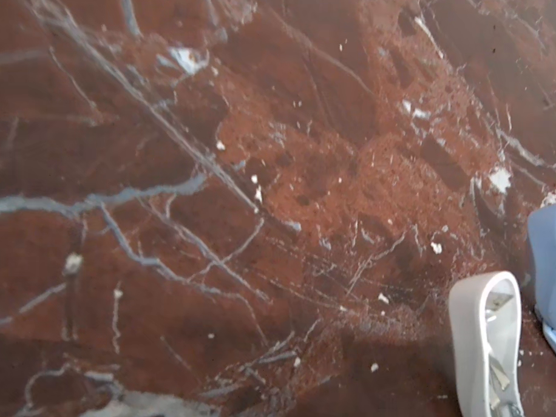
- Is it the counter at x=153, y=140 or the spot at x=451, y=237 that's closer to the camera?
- the counter at x=153, y=140
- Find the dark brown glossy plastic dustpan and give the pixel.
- I don't see any dark brown glossy plastic dustpan in this image.
